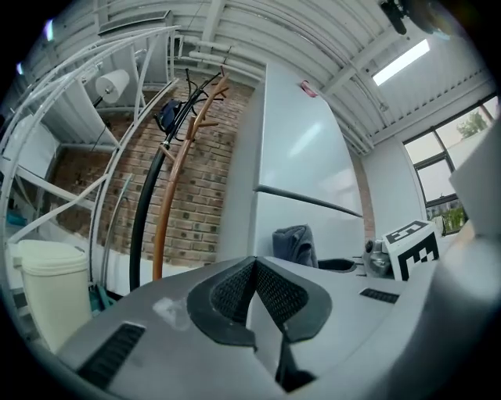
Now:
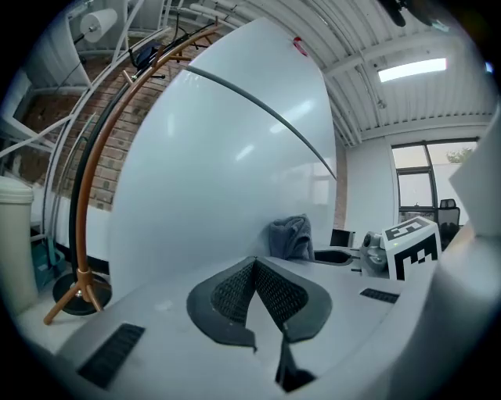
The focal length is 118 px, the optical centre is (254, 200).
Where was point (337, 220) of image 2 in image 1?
[367, 233]
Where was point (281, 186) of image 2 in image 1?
[330, 254]
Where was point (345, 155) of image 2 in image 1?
[361, 164]
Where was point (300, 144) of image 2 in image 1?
[337, 213]
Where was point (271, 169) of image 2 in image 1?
[324, 247]
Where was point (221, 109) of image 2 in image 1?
[293, 221]
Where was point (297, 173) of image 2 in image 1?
[338, 238]
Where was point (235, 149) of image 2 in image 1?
hidden
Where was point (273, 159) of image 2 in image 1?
[324, 239]
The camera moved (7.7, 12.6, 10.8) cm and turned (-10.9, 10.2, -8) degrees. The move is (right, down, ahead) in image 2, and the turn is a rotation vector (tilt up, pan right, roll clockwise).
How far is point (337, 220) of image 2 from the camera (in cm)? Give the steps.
In image 1: (367, 233)
Lens distortion: too large to triangulate
Depth ≈ 196.1 cm
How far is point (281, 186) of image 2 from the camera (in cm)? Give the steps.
In image 1: (330, 254)
Lens distortion: too large to triangulate
Depth ≈ 19.2 cm
